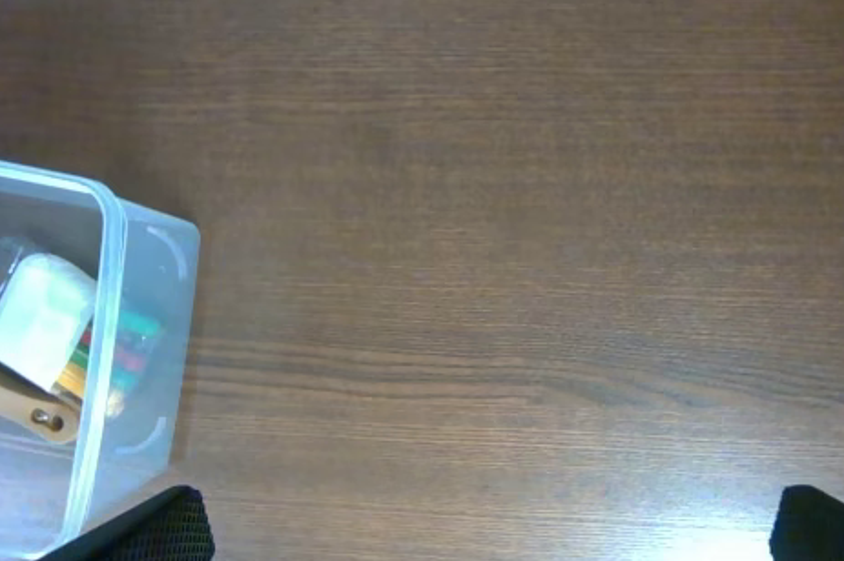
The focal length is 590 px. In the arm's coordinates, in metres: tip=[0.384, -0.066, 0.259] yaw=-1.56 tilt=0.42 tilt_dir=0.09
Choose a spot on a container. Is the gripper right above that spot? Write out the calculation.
Container: at (8, 490)
Going straight down, the gripper lands at: (501, 352)
Offset right in the picture ≈ -0.323 m
Offset up in the picture ≈ -0.095 m
Picture right, in the arm's axes = (cos(yaw), sin(yaw)) = (cos(-1.56), sin(-1.56)) = (0.011, -1.000)
Picture up, in the arm's axes = (-sin(yaw), cos(yaw)) = (1.000, 0.011)
Move = offset right * picture right + offset up * picture up = -0.323 * (0.011, -1.000) + (-0.095) * (1.000, 0.011) = (-0.099, 0.322) m
Target = tip + move = (0.384, -0.066) + (-0.099, 0.322) = (0.285, 0.256) m
Distance to move = sqrt((-0.099)^2 + 0.322^2) = 0.337 m
Lined up (within 0.02 m)? 0.337 >= 0.02, so no
